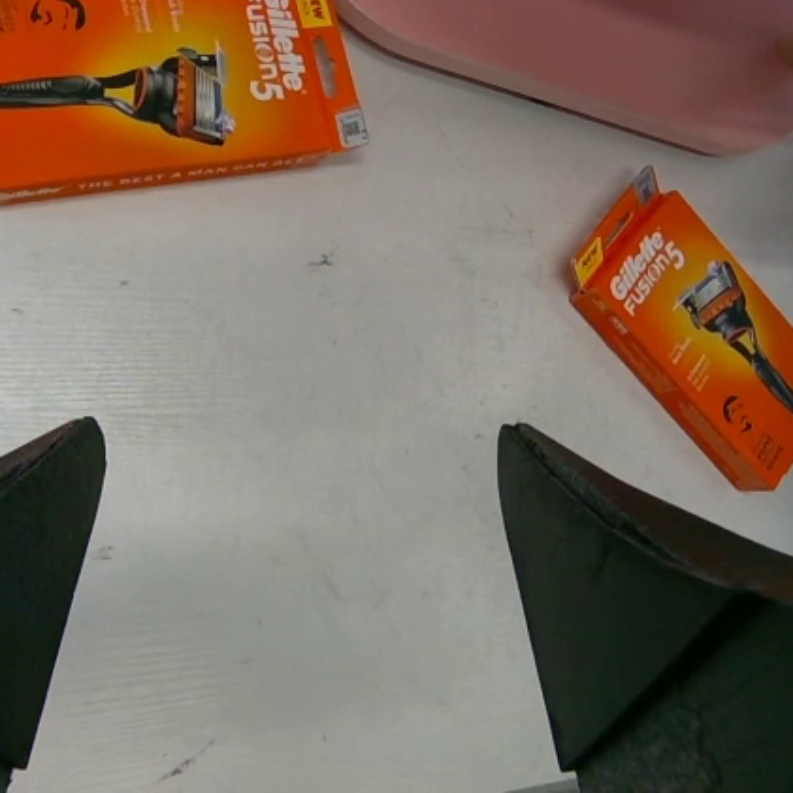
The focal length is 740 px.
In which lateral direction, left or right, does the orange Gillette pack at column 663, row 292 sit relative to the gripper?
right
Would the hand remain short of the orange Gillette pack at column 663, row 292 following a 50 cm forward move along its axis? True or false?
false
